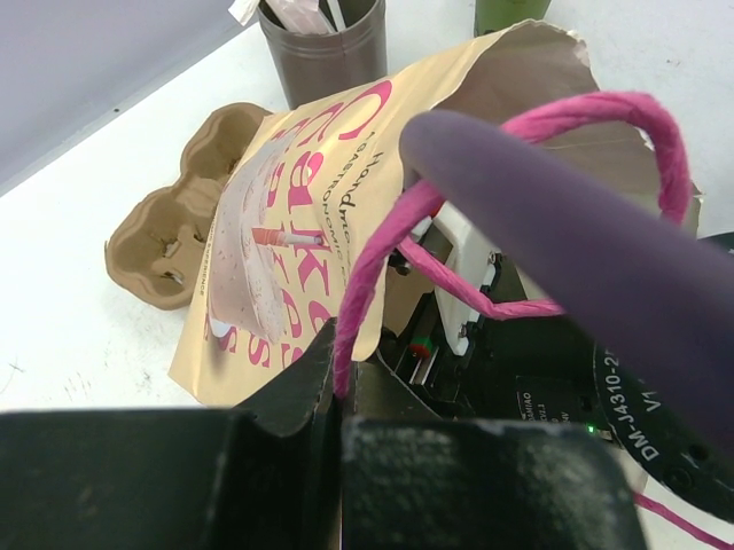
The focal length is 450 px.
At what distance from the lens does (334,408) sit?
0.272 feet

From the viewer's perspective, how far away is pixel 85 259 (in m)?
0.464

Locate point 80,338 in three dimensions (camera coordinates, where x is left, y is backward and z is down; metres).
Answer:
(0.277, -0.436, 0.057)

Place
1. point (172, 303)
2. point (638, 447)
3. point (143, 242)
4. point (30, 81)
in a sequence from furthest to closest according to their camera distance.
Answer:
1. point (30, 81)
2. point (143, 242)
3. point (172, 303)
4. point (638, 447)

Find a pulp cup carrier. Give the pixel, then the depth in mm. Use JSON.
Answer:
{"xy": [173, 229], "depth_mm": 442}

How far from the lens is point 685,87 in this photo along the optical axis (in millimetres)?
474

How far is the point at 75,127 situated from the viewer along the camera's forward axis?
53.0 cm

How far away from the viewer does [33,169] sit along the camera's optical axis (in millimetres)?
513

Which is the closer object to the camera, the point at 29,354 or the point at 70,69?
the point at 29,354

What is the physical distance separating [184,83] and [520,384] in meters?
0.529

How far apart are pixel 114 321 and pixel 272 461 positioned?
0.461 metres

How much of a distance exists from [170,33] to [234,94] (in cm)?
11.5

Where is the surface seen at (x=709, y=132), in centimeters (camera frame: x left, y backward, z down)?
(-35.2, -45.5, -15.1)

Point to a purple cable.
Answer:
[551, 229]

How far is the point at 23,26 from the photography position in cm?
43.2

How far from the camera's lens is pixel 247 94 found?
519mm

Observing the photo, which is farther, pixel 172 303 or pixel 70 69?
pixel 70 69

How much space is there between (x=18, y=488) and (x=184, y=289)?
0.417 m

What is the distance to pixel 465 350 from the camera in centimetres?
17.6

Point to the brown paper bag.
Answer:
(304, 150)
